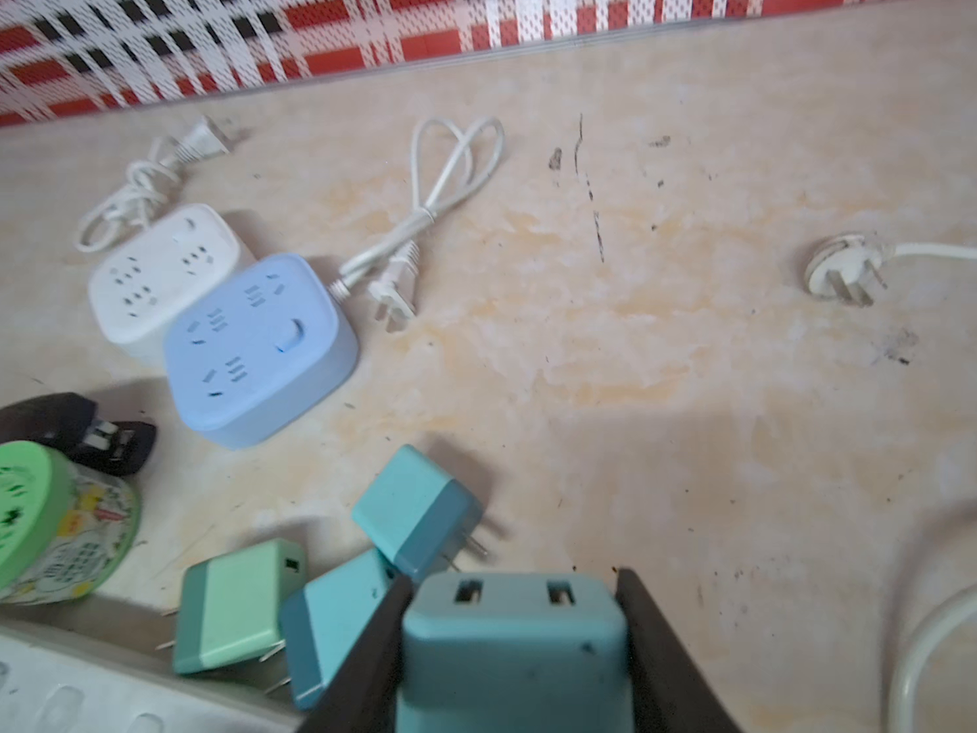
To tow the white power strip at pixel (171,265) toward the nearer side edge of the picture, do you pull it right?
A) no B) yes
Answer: A) no
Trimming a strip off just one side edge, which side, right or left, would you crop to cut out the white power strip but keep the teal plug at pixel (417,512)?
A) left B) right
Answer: A) left
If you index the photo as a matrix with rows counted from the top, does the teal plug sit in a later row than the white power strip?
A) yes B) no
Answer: A) yes
